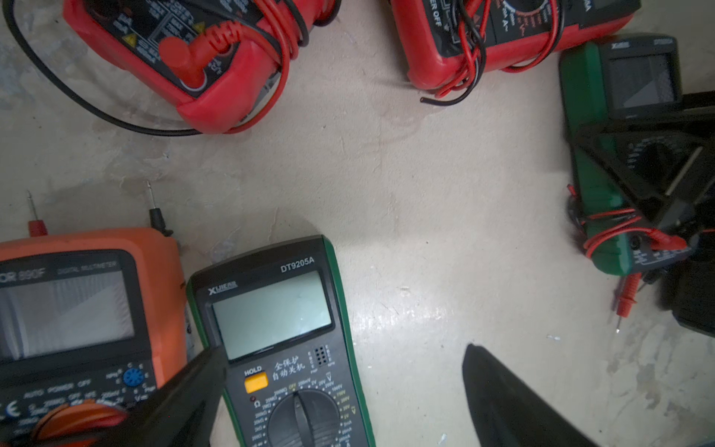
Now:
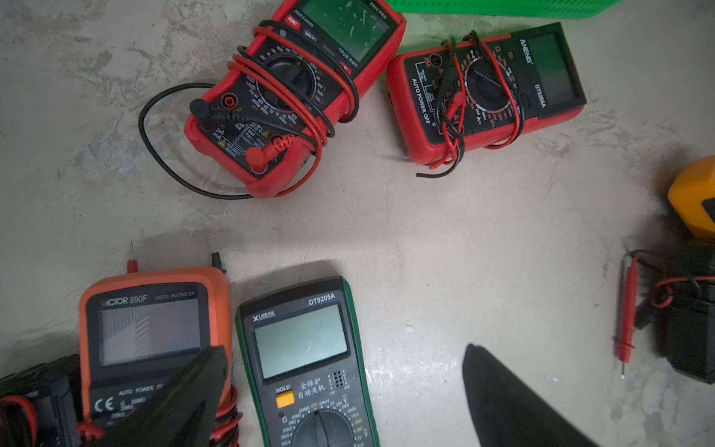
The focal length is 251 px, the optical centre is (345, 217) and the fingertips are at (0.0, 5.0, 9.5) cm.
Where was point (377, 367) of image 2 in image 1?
[366, 337]
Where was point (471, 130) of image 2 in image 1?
[495, 38]
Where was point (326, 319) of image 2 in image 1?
[305, 288]
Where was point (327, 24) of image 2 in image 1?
out of view
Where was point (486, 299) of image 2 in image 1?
[491, 257]
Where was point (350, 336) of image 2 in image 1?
[334, 306]
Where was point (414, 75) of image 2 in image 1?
out of view
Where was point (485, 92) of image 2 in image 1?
out of view
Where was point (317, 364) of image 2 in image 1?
[295, 340]
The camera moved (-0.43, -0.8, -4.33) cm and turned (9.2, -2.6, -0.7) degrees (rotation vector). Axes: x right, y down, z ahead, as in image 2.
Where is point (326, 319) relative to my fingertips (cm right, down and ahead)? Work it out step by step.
In image 1: (305, 288)
Lens distortion: small, but non-square pixels can throw off triangulation
Depth ~ 18.4 cm
Right of the camera ~ -1.4 cm
Down from the camera ~ 7.1 cm
From the fingertips = (right, down, depth) - fingertips = (-1.4, 7.1, 18.4) - (0.0, 5.0, 9.5) = (-1.4, 2.1, 8.9) cm
Between the fingers? no
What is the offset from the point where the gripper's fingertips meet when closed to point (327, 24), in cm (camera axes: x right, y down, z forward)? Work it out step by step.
In image 1: out of view, so can't triangulate
Depth ~ 17.9 cm
Right of the camera ~ -1.3 cm
Down from the camera ~ -12.9 cm
From the fingertips = (right, down, depth) - fingertips = (-1.3, -12.9, 17.9) - (0.0, 5.0, 9.5) = (-1.3, -17.9, 8.4) cm
Between the fingers? no
